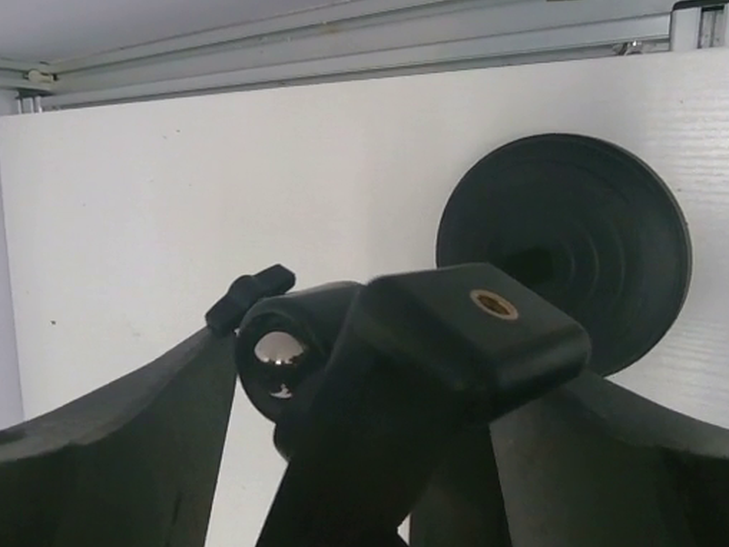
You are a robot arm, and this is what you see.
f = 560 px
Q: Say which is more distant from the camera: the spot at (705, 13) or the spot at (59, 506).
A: the spot at (705, 13)
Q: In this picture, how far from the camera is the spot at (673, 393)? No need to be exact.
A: approx. 23 centimeters
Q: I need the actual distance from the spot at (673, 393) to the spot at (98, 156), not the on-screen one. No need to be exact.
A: approx. 45 centimeters
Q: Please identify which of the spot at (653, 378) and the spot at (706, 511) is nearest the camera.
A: the spot at (706, 511)
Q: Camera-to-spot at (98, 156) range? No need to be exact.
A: approx. 47 centimeters
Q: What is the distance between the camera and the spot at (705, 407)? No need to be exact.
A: approx. 23 centimeters
